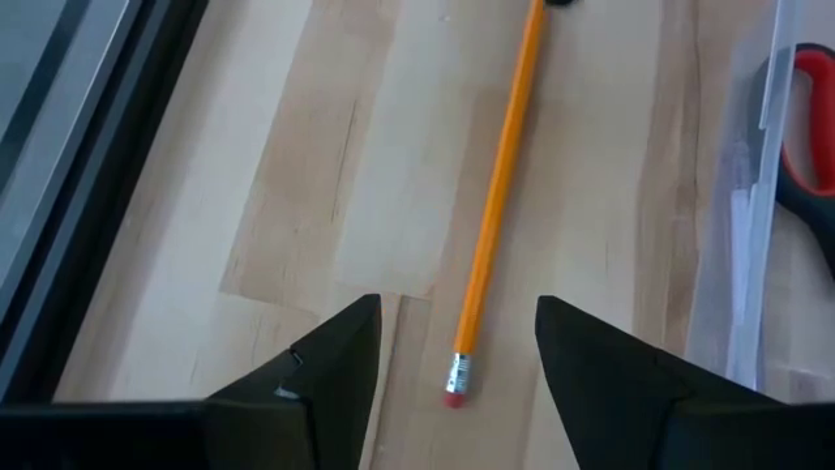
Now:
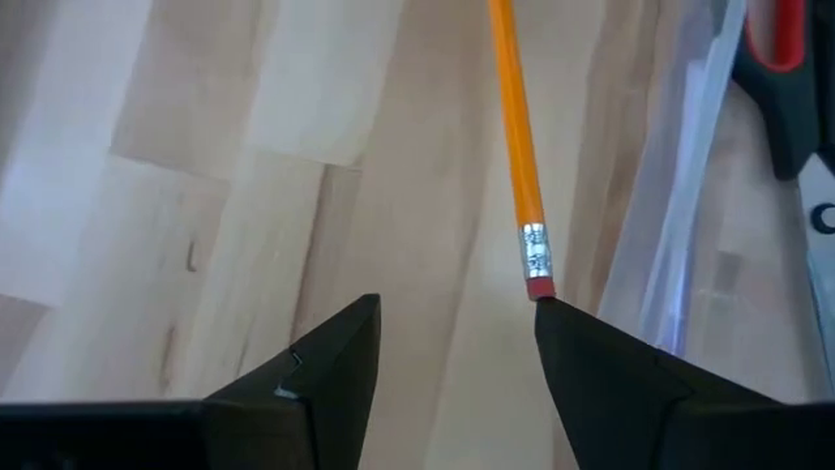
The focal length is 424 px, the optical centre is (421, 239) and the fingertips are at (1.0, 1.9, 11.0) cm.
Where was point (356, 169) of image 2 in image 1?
[428, 299]
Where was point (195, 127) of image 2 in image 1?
[289, 264]
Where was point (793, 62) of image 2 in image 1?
[833, 186]
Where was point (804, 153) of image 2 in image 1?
out of view
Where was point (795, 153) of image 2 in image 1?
out of view
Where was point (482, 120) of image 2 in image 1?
[539, 252]
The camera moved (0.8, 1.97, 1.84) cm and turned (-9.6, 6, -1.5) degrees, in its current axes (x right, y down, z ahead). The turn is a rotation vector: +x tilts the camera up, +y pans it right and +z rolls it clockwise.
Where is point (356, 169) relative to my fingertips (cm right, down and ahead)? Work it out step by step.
In image 1: (428, 299)
Lens distortion: small
Corrected for the turn = (428, 299) rotated by (9.6, -6, 1.5) degrees = (383, 227)
Parallax in y = 227 - 169 = 58 px
Pixels from centre = 227 - 239 = -12 px
Depth = (focal length × move down - pixels from centre × move ahead) / parallax = (424 × 1.97 - (-12) × 1.84) / 58 = (835.28 - (-22.08)) / 58 = 857.36 / 58 = 14.8 cm
Right of the camera = (x - centre x) × depth / focal length = (356 - 421) × 14.8 / 424 = -2.3 cm
Down from the camera = (y - centre y) × depth / focal length = (169 - 239) × 14.8 / 424 = -2.4 cm
From the fingertips = (right, down, depth) - fingertips = (-2.3, -2.4, 14.8) - (1.0, 1.9, 11.0) = (-3.3, -4.3, 3.8) cm
Between the fingers? no
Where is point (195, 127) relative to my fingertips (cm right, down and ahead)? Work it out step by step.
In image 1: (289, 264)
Lens distortion: small
Corrected for the turn = (289, 264) rotated by (9.6, -6, 1.5) degrees = (238, 188)
Parallax in y = 188 - 127 = 61 px
Pixels from centre = 188 - 239 = -51 px
Depth = (focal length × move down - pixels from centre × move ahead) / parallax = (424 × 1.97 - (-51) × 1.84) / 61 = (835.28 - (-93.84)) / 61 = 929.12 / 61 = 15.2 cm
Right of the camera = (x - centre x) × depth / focal length = (195 - 421) × 15.2 / 424 = -8.1 cm
Down from the camera = (y - centre y) × depth / focal length = (127 - 239) × 15.2 / 424 = -4.0 cm
From the fingertips = (right, down, depth) - fingertips = (-8.1, -4.0, 15.2) - (1.0, 1.9, 11.0) = (-9.1, -5.9, 4.2) cm
Between the fingers? no
